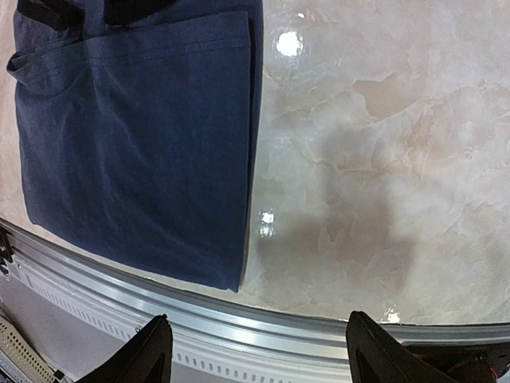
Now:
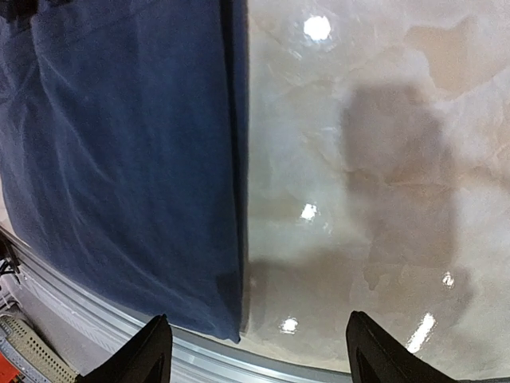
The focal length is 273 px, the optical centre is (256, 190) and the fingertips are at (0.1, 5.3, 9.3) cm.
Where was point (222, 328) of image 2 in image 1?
[227, 277]
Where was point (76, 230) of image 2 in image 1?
[107, 207]
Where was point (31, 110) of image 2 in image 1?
[76, 108]
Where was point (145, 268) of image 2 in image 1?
[171, 232]
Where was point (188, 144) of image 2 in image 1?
[223, 142]
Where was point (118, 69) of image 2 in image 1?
[170, 87]
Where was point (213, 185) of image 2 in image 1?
[235, 168]
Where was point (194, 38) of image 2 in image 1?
[231, 77]
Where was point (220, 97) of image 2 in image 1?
[244, 115]
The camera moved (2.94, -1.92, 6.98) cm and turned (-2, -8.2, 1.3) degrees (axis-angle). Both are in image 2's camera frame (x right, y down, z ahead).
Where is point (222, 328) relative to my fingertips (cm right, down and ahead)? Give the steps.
Match in image 1: (227, 277)
Lens distortion: too large to triangulate
Depth ≈ 14.8 cm
Right of the camera ≈ -2.0 cm
Down from the camera ≈ 8.2 cm
Offset = (right, down, depth) - fingertips = (-2.0, 8.2, 14.8) - (0.1, 5.3, 9.3) = (-2.1, 2.9, 5.5) cm
Between the fingers? no
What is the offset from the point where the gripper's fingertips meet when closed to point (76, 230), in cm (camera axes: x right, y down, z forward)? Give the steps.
Match in image 1: (107, 207)
Lens distortion: too large to triangulate
Depth ≈ 16.5 cm
Right of the camera ≈ -12.9 cm
Down from the camera ≈ 2.9 cm
Offset = (right, down, depth) - fingertips = (-12.9, 2.9, 16.5) - (0.1, 5.3, 9.3) = (-13.0, -2.4, 7.2) cm
Between the fingers? no
